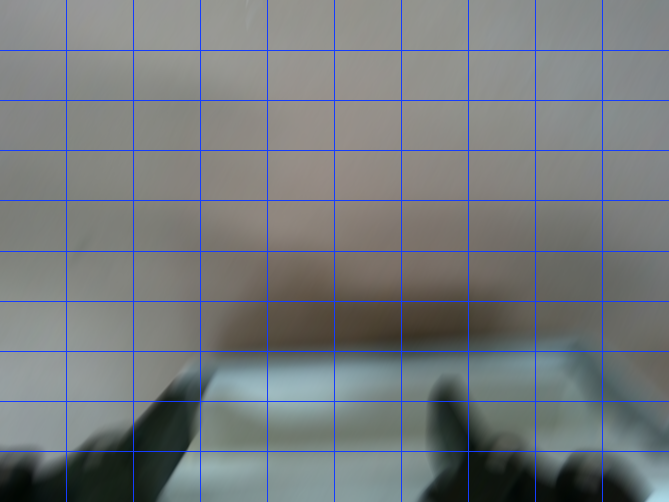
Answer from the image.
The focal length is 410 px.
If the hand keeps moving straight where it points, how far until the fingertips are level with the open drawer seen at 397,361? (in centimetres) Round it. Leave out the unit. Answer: 11
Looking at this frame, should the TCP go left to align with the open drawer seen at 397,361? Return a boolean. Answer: false
